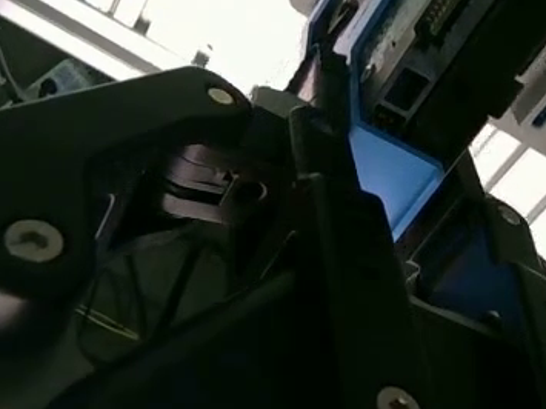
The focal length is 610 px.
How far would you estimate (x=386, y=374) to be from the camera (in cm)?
6.8

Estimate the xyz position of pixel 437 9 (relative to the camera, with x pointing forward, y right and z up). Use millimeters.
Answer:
(113, 32, 37)

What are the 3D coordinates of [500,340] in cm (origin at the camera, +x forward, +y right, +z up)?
(9.1, 3.4, -2.1)

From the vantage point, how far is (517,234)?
0.377 ft

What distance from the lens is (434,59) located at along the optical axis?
0.114m

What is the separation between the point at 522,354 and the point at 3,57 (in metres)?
1.423

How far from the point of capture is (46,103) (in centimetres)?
8.9

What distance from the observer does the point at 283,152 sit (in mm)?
114

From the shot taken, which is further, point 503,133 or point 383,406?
point 503,133

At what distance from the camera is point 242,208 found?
0.111 meters

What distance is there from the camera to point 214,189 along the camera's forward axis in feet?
0.356

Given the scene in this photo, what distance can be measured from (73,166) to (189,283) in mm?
1363

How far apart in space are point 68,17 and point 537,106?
28.3 centimetres

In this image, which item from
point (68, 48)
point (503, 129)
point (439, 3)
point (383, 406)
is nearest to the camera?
point (383, 406)

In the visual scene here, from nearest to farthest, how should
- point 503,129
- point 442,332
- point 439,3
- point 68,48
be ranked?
1. point 442,332
2. point 439,3
3. point 503,129
4. point 68,48

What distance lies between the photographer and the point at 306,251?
8.6 cm

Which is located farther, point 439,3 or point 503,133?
point 503,133

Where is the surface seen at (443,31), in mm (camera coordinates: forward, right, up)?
(112, 33, 33)

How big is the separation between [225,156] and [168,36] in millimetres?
287

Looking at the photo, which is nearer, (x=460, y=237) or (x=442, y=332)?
(x=442, y=332)

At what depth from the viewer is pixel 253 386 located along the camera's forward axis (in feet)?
0.229

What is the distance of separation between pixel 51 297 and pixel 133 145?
0.103ft

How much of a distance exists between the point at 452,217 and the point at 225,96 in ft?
0.178
